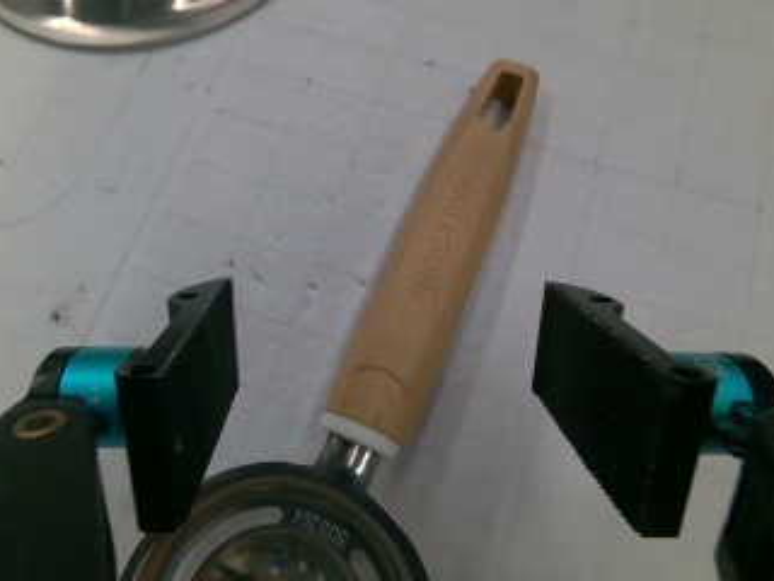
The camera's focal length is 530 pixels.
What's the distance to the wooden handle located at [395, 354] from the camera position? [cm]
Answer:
Around 12.6 cm.
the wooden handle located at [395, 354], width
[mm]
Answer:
Around 23 mm.
